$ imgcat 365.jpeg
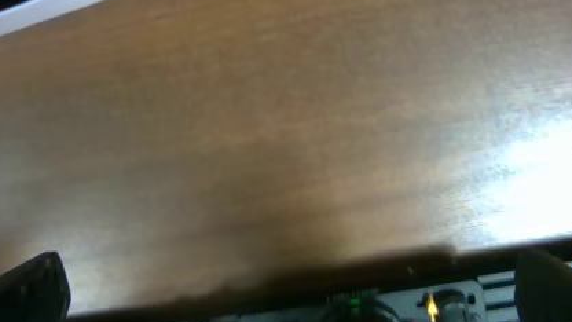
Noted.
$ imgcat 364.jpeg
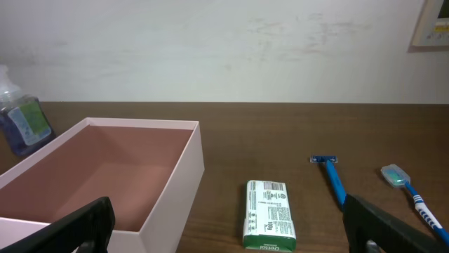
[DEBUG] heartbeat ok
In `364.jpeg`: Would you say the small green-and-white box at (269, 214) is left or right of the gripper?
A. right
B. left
A
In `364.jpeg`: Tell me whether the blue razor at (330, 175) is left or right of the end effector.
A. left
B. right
B
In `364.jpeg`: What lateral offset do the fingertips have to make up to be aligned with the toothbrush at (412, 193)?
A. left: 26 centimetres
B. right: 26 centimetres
B
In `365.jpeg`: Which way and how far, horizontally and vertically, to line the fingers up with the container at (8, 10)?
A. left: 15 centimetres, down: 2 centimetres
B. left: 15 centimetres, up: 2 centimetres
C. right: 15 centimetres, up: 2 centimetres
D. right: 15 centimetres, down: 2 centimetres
B
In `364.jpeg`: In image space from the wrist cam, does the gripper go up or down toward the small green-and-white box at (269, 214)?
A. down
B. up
A
